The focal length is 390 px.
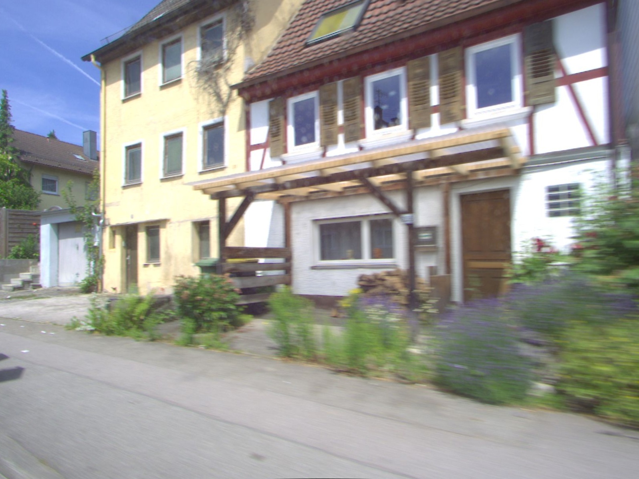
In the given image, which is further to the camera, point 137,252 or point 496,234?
point 137,252

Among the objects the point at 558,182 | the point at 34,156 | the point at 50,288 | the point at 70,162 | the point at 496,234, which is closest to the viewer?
the point at 558,182

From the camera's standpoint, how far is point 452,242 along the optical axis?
21.6 ft

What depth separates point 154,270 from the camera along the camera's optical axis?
10608 millimetres

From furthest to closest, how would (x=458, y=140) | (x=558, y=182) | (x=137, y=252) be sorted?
(x=137, y=252) > (x=558, y=182) > (x=458, y=140)

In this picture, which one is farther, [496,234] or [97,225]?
[97,225]

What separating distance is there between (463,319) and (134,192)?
376 inches

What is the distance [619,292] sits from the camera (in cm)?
321

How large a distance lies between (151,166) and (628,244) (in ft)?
35.5

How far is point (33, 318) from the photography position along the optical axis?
7562 mm

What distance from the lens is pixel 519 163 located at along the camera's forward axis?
5798mm

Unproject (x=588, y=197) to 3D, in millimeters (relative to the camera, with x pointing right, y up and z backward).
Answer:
(3447, 515, -5021)

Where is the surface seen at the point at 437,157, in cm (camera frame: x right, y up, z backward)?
(143, 95, -476)

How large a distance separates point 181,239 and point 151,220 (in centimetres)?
148

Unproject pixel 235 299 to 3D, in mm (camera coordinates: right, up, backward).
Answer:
(-1362, -936, -6365)

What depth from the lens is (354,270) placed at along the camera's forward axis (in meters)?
7.62

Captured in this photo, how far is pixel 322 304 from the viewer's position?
7.92 metres

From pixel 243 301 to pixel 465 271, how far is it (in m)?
3.91

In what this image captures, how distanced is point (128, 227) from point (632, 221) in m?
11.7

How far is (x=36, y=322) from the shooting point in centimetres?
726

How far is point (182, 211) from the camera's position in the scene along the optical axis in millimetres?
10278

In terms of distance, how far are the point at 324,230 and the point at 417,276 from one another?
3822 millimetres

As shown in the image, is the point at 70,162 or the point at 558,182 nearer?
the point at 558,182
